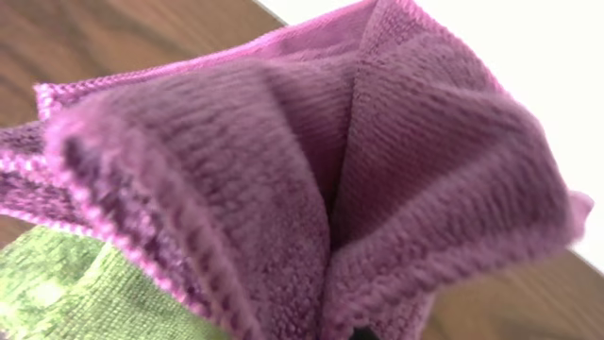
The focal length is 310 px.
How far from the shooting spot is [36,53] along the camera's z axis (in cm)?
17.9

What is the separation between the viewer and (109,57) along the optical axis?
0.629 feet

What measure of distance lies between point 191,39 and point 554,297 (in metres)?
0.361

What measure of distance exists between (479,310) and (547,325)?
7.2 cm

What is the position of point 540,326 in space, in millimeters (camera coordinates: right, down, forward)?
(195, 128, 250)

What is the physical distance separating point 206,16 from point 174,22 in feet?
0.077

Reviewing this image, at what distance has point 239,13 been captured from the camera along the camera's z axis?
0.234 metres

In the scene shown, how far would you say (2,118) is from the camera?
0.166m

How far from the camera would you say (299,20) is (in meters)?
0.245

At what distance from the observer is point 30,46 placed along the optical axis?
0.179 m

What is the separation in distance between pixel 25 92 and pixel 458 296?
31.5 centimetres

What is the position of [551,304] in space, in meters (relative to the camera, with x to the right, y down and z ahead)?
(0.212, 0.114, 0.259)

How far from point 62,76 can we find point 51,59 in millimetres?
12

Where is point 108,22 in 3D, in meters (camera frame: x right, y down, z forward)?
(-0.127, -0.096, 0.196)

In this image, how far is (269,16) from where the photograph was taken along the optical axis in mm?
243

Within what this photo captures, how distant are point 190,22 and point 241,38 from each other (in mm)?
37

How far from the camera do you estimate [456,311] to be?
0.750ft

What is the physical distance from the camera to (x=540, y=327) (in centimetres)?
25.0
